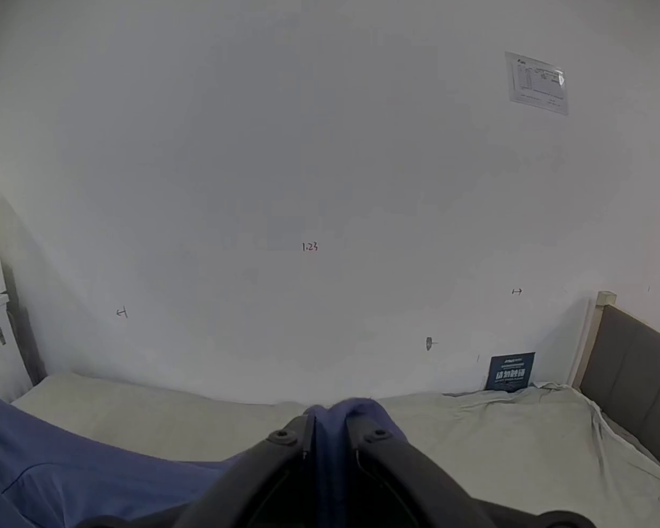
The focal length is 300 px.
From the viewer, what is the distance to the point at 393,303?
801 mm

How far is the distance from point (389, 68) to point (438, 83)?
5.18 inches

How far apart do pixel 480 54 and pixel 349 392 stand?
3.469 feet

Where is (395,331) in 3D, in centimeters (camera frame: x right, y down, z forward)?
(18.3, 18.7, 81.6)

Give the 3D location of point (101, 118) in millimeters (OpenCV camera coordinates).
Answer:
(-701, -463, 697)

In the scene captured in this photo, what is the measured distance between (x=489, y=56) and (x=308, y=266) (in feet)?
2.574

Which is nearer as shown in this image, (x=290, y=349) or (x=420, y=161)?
(x=420, y=161)

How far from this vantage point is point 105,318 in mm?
836

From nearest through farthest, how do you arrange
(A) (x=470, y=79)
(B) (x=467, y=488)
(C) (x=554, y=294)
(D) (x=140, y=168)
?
(B) (x=467, y=488), (A) (x=470, y=79), (D) (x=140, y=168), (C) (x=554, y=294)

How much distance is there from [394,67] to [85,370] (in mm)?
1451

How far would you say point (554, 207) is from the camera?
0.729 m

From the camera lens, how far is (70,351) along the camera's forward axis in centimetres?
87.2

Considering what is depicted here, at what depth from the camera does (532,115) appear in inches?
26.67

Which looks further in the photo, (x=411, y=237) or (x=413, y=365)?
(x=413, y=365)

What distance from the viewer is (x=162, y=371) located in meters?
0.863

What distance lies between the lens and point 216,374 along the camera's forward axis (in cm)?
85.5

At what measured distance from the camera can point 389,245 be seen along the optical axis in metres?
0.769

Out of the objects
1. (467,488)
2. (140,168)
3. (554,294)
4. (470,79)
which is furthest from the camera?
(554,294)

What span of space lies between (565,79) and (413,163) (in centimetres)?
61.6

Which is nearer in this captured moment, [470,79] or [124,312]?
[470,79]

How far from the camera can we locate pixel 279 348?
832mm

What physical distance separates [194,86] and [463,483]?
3.814 feet

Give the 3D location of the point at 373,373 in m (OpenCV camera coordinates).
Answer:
(0.129, 0.320, 0.843)
